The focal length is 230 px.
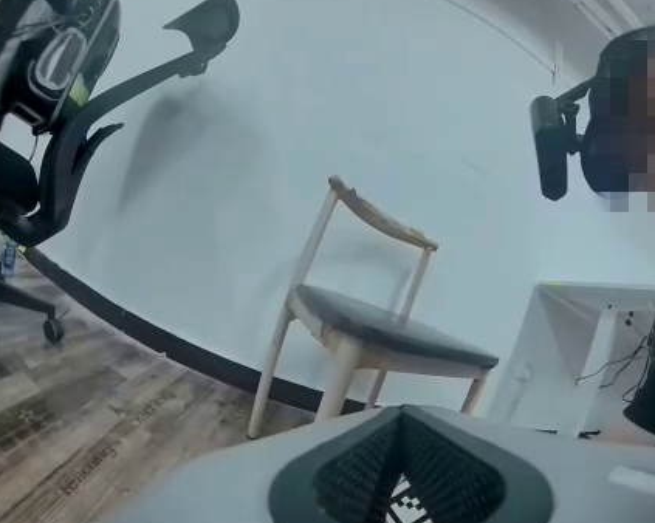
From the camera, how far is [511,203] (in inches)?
30.58

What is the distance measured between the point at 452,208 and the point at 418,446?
34.26 inches

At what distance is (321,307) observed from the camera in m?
0.325

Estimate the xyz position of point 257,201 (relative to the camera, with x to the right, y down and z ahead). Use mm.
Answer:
(-232, -196, 792)

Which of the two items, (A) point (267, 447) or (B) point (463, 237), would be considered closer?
(A) point (267, 447)

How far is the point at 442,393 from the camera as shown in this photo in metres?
0.713

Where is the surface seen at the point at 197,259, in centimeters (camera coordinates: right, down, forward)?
(-43.4, -1.5, 77.7)

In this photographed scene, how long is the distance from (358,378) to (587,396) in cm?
82.4

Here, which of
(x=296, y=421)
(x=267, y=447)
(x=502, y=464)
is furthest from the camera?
(x=296, y=421)

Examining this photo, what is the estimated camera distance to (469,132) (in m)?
0.807

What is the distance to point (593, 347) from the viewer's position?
43.2 cm

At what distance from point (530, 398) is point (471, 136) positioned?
123.9 centimetres

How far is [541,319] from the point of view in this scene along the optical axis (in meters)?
0.728

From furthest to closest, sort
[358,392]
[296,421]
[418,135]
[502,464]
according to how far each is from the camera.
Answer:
[418,135]
[358,392]
[296,421]
[502,464]

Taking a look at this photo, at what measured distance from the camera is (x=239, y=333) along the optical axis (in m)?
0.752

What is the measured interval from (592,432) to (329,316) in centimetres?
191.2

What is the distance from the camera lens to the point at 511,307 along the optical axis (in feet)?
2.431

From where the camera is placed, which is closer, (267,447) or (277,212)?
(267,447)

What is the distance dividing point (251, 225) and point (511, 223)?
3.246 feet

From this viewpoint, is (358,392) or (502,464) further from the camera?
(358,392)

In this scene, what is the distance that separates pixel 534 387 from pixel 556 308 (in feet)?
1.323

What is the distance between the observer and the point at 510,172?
789 millimetres

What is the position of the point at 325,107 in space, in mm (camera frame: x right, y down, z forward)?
(-30, -571, 822)
